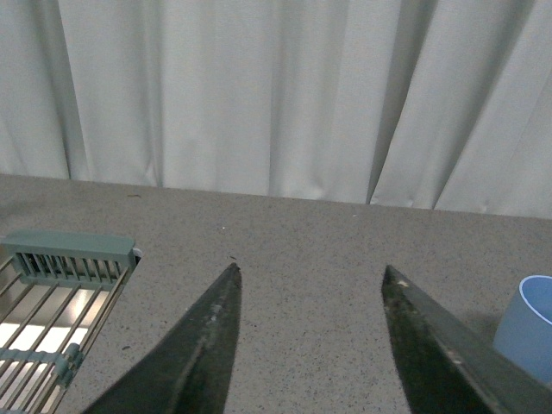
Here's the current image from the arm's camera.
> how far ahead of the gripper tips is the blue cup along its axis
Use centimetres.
14.7
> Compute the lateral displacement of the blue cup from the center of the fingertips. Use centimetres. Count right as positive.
+22.9
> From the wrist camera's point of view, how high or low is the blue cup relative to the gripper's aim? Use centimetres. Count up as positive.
-19.7
